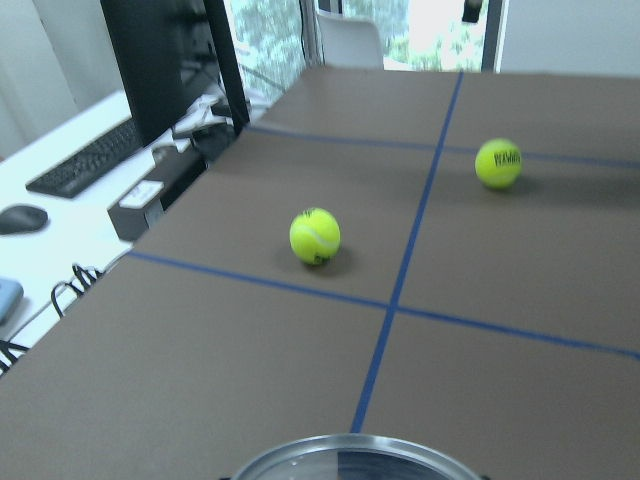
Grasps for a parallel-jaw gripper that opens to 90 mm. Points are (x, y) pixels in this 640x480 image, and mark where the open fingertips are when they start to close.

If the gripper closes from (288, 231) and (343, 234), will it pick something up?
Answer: Yes

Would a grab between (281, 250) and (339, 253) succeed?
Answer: No

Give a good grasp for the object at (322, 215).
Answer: [[288, 233], [342, 238]]

